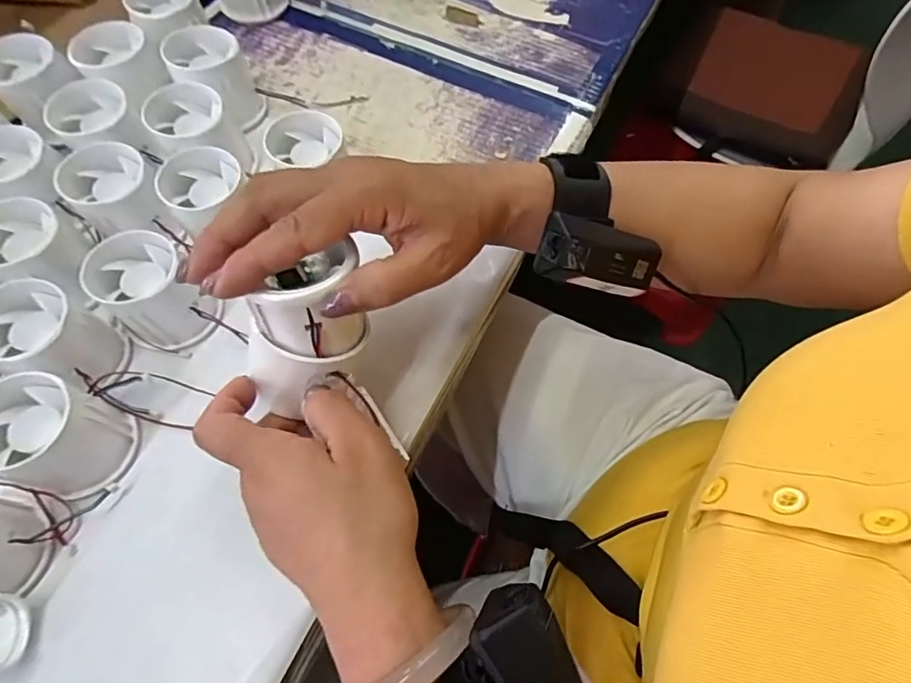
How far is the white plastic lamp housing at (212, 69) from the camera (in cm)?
38.2
